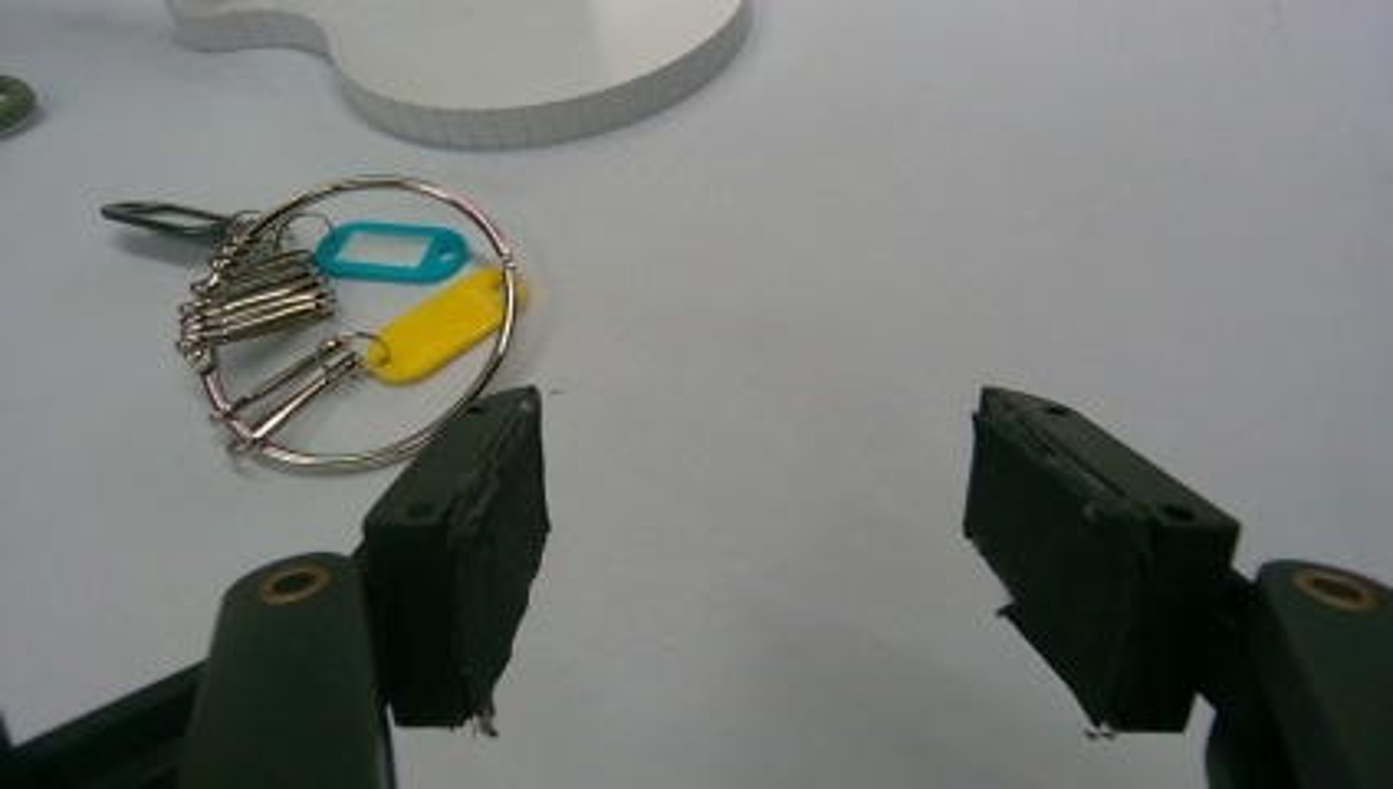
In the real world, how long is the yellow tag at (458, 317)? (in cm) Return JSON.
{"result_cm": 3.9}
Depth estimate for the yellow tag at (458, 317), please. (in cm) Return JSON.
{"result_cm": 19.8}
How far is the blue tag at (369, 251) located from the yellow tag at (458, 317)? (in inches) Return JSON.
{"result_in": 1.9}
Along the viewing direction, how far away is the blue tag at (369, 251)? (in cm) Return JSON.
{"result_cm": 22.0}
